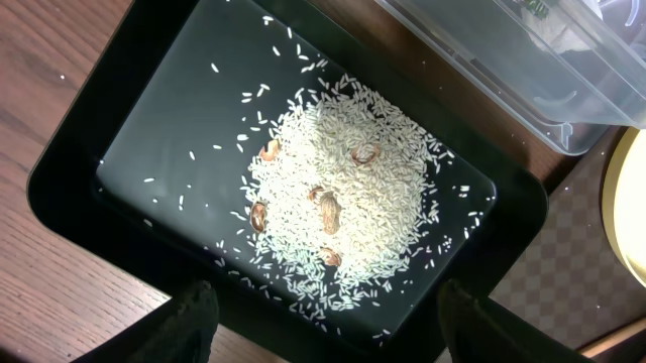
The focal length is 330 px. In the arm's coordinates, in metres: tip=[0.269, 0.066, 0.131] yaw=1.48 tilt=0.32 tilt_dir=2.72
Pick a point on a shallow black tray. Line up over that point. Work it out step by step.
Shallow black tray: at (91, 217)
Spot straight below the gripper: (304, 199)
Gap right in the image: about -0.137 m
Gap up in the image: about -0.007 m
Image right, in the arm's axes = (cos(yaw), sin(yaw)) = (cos(1.48), sin(1.48)) = (0.091, 0.996)
Image up, in the arm's axes = (-sin(yaw), cos(yaw)) = (-0.996, 0.091)
Move = gap right * image right + gap up * image up = -0.137 * (0.091, 0.996) + (-0.007) * (-0.996, 0.091) = (-0.005, -0.137) m
Target = tip + move = (0.269, 0.066) + (-0.005, -0.137) = (0.264, -0.071) m
Length of the move = sqrt((-0.005)^2 + (-0.137)^2) = 0.137 m
Lined up already (within 0.02 m)? 0.137 >= 0.02, so no
